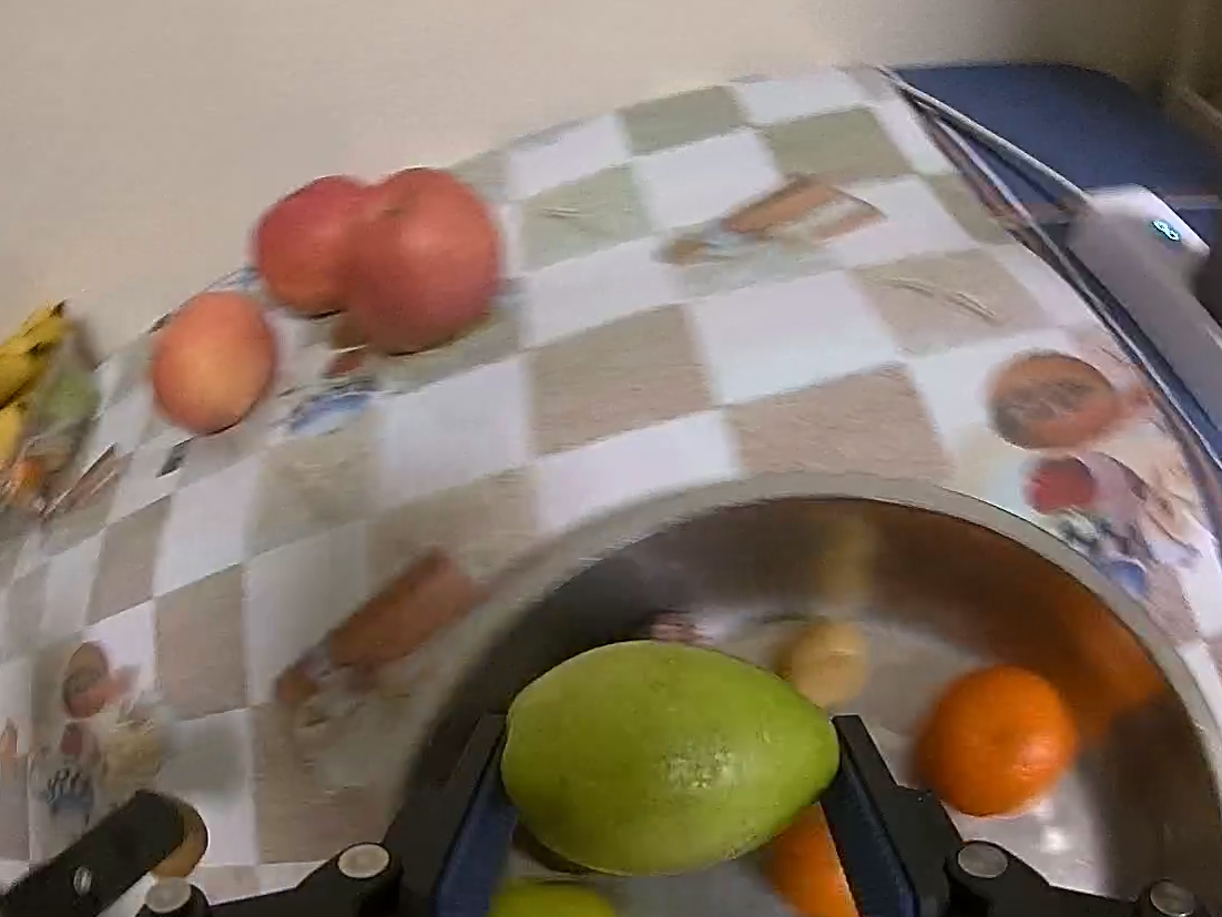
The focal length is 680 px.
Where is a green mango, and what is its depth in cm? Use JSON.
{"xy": [669, 757], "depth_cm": 9.3}
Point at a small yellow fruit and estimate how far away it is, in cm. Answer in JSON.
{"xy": [824, 661], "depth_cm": 17.2}
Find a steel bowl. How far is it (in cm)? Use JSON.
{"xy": [1212, 750], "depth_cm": 12.6}
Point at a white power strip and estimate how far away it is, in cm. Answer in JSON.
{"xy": [1180, 297], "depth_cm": 19.0}
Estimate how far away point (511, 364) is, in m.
0.261
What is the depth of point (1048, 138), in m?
0.281
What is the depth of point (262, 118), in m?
0.289
